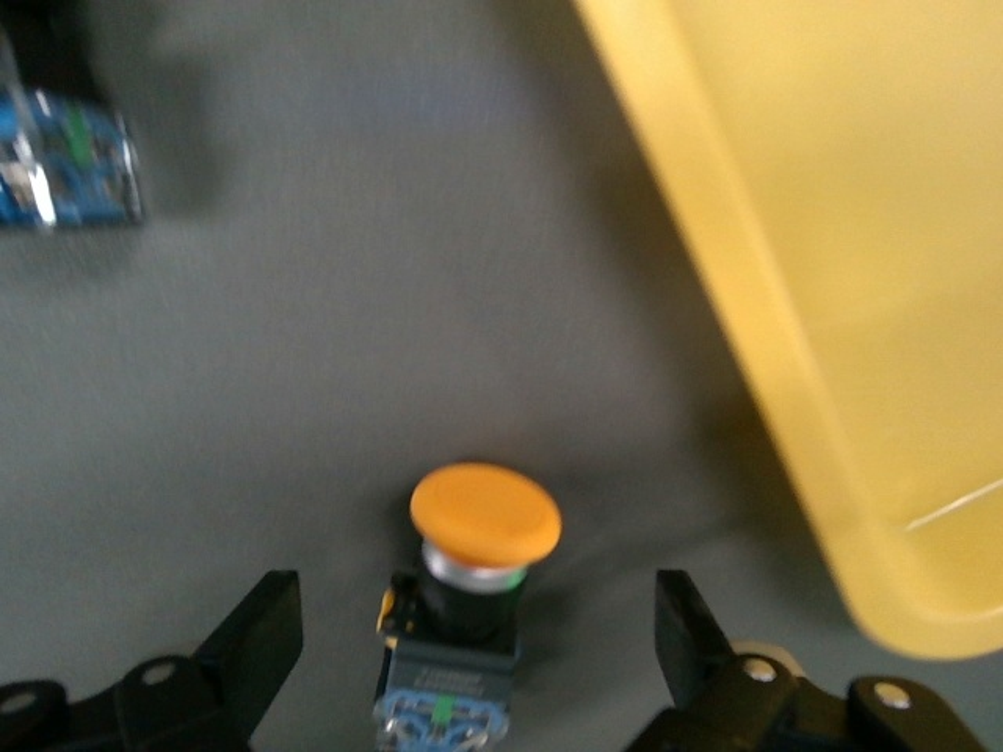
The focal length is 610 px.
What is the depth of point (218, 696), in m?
0.11
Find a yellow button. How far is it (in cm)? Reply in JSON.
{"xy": [486, 516], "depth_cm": 15.2}
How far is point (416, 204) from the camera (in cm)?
15.1
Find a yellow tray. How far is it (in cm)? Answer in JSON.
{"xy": [820, 137], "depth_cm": 15.2}
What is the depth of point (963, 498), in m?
0.19
